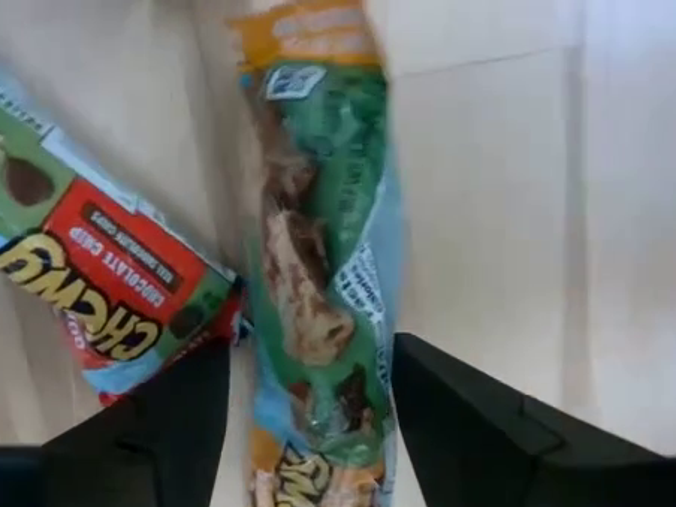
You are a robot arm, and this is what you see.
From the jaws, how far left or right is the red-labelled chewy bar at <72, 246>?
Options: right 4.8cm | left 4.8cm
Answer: left 4.8cm
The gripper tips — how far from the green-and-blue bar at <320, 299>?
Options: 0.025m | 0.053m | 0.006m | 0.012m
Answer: 0.025m
